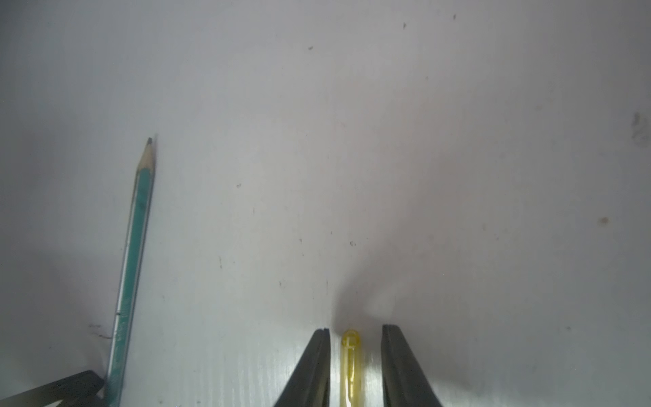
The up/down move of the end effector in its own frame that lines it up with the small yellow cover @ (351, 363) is 1.3 cm down.
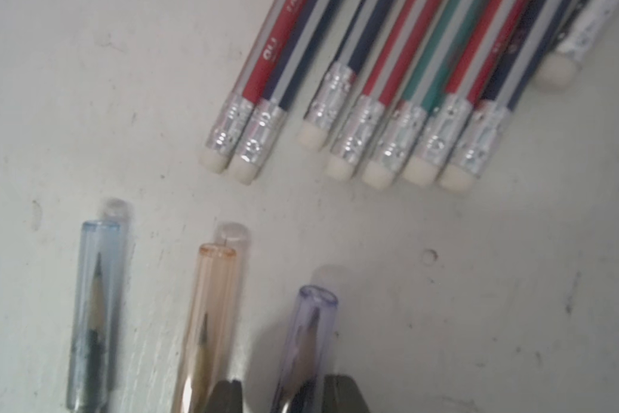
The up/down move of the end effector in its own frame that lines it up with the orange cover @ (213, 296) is 1.4 cm up.
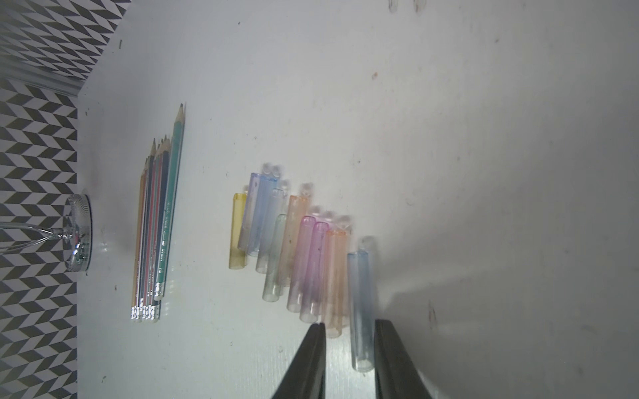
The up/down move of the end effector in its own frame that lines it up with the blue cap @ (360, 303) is 0.7 cm up.
